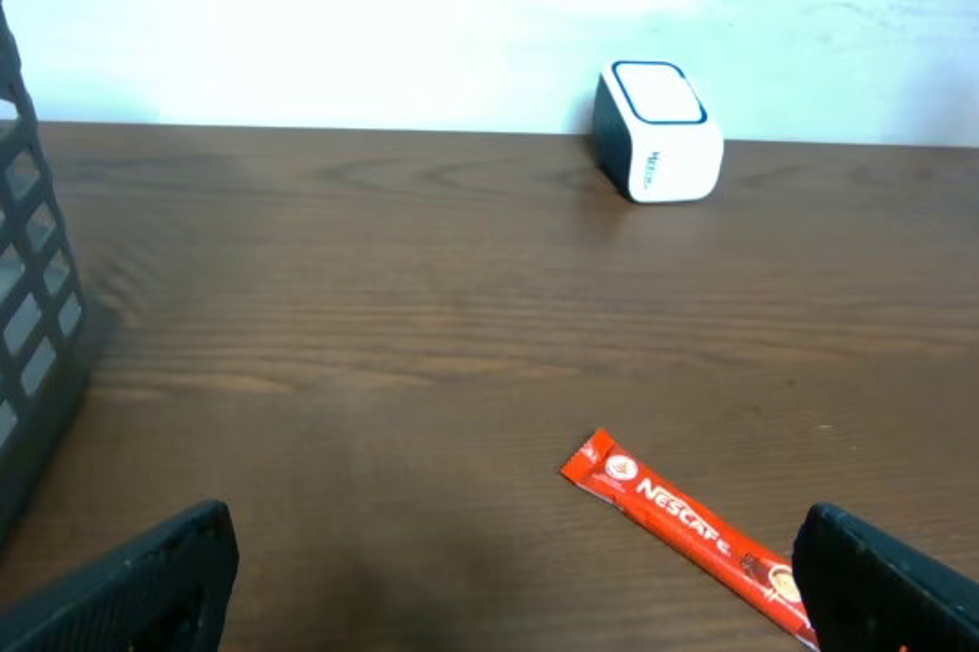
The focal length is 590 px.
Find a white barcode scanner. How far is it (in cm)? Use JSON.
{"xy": [659, 138], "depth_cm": 48.1}
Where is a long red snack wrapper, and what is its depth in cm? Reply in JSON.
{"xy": [606, 471], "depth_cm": 28.2}
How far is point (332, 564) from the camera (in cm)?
24.2
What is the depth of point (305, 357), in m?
0.331
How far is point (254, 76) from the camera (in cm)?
53.6
